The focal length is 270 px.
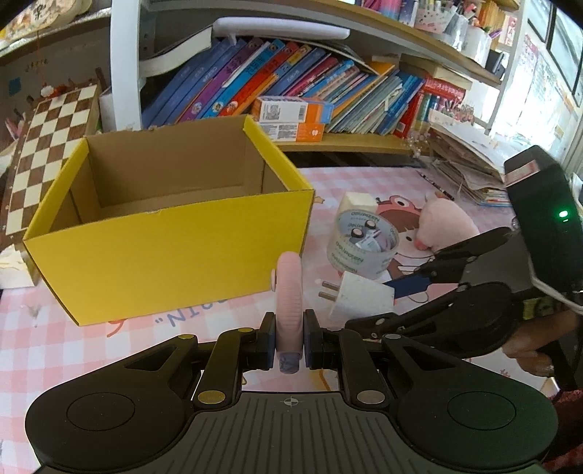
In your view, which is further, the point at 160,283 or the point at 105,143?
the point at 105,143

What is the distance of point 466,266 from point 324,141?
1.397 feet

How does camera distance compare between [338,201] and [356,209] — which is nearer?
[356,209]

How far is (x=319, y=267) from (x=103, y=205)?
12.91 inches

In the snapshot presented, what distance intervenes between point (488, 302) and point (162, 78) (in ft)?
1.78

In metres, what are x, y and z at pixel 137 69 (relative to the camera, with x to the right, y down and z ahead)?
(-0.216, -0.254, 0.271)

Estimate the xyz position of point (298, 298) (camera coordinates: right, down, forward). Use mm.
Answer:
(3, 26, 151)

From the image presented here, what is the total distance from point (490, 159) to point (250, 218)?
0.51 m

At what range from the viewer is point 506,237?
15.8cm

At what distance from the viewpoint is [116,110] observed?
0.29 meters

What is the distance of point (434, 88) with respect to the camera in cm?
57.6

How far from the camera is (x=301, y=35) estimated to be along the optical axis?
0.36 m

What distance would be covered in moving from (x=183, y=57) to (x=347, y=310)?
418mm

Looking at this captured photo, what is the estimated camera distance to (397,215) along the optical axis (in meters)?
0.43

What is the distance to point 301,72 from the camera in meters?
0.45

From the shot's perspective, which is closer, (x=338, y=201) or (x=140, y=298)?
(x=140, y=298)

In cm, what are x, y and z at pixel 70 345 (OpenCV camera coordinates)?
(-21.8, 9.2, 18.9)

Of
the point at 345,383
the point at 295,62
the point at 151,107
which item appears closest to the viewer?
the point at 345,383

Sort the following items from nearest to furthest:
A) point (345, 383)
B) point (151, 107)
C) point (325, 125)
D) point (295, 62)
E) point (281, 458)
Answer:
point (281, 458) < point (345, 383) < point (151, 107) < point (295, 62) < point (325, 125)

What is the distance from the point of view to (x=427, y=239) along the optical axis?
1.168 ft

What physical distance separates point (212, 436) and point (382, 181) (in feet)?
1.77

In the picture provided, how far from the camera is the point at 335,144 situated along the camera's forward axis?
0.51m

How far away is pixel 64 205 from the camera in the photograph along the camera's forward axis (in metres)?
0.20
